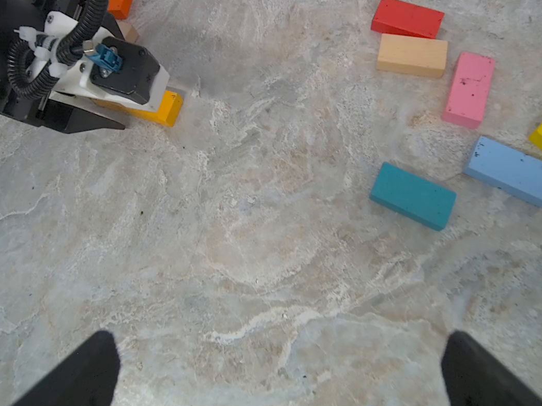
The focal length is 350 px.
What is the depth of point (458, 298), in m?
0.260
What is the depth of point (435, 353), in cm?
25.0
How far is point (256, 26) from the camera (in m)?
0.373
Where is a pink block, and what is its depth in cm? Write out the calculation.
Location: (476, 67)
Edges: (460, 125), (479, 55)
Size in pixels = sqrt((479 - 460)^2 + (125 - 55)^2) = 73 px
Real size ≈ 6.4 cm
Distance from the camera = focal length * real size / size in pixels = 350 * 6.4 / 73 = 30.7 cm
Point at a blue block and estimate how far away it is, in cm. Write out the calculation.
Location: (413, 197)
Edges: (376, 180), (450, 213)
Size in pixels = sqrt((450 - 376)^2 + (213 - 180)^2) = 81 px
Real size ≈ 6.1 cm
Distance from the camera = focal length * real size / size in pixels = 350 * 6.1 / 81 = 26.4 cm
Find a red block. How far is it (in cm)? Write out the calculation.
Location: (400, 18)
Edges: (375, 12), (438, 29)
Size in pixels = sqrt((438 - 375)^2 + (29 - 12)^2) = 65 px
Real size ≈ 6.1 cm
Distance from the camera = focal length * real size / size in pixels = 350 * 6.1 / 65 = 32.8 cm
